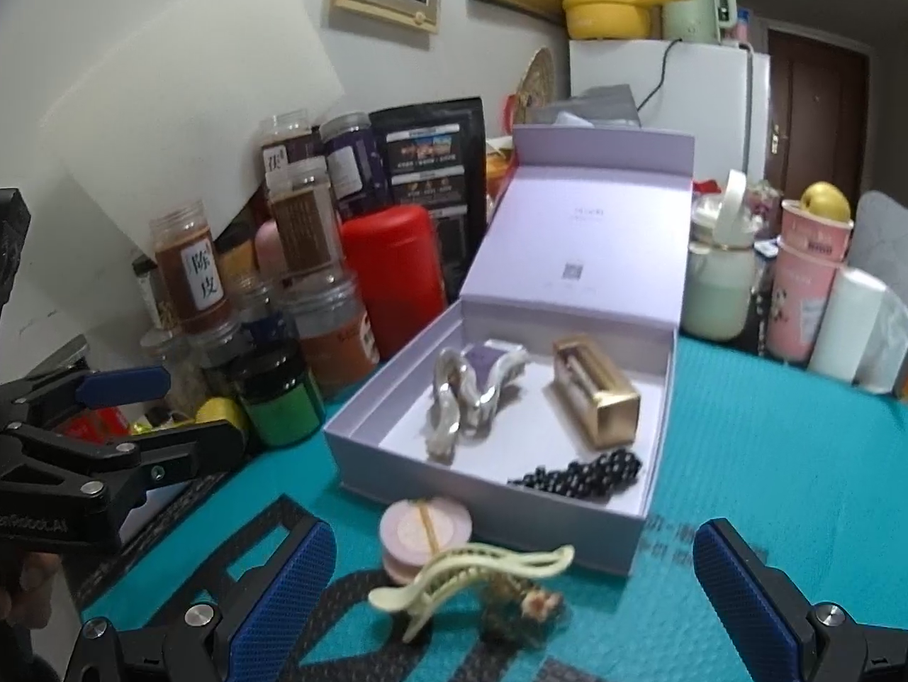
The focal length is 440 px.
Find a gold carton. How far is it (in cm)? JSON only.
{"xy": [596, 392], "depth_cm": 32.9}
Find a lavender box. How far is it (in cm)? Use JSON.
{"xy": [585, 248], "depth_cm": 43.3}
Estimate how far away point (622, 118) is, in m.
0.578
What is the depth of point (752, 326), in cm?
51.2
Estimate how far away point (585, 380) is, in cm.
34.6
